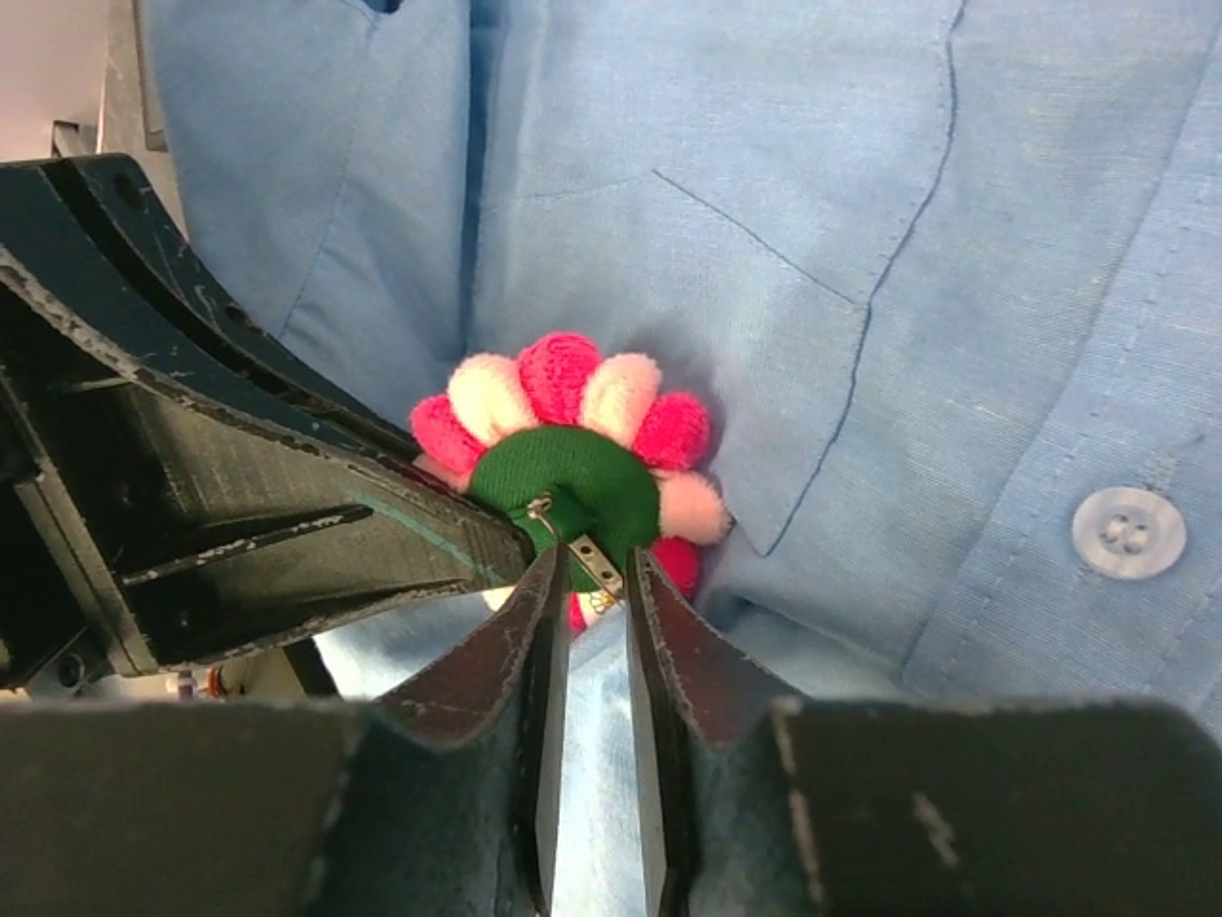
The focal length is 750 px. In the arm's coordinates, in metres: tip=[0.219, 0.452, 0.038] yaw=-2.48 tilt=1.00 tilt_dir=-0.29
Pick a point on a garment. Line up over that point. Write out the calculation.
Garment: at (909, 230)
Spot straight below the gripper: (616, 559)
Error right in the image ~ 0.052 m
Error up in the image ~ 0.061 m
Image right, in the arm's axes = (cos(yaw), sin(yaw)) = (cos(-2.48), sin(-2.48)) = (-0.789, -0.614)
Image up, in the arm's axes = (-sin(yaw), cos(yaw)) = (0.614, -0.789)
Move = error right * image right + error up * image up = 0.052 * (-0.789, -0.614) + 0.061 * (0.614, -0.789) = (-0.004, -0.080) m
New position = tip + move = (0.219, 0.452) + (-0.004, -0.080) = (0.215, 0.372) m
Length of the move = sqrt((-0.004)**2 + (-0.080)**2) = 0.080 m
Lined up before the move (within 0.02 m)? 0.080 >= 0.02, so no
